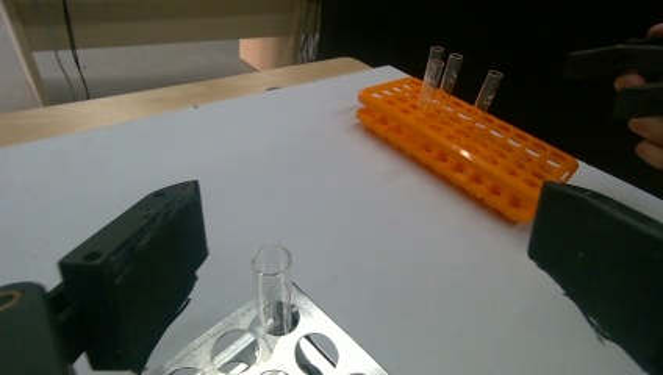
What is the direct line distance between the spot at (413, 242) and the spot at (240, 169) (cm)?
Roughly 18.3 cm
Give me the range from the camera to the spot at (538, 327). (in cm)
Roughly 26.0 cm
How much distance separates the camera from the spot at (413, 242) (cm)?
Roughly 30.6 cm
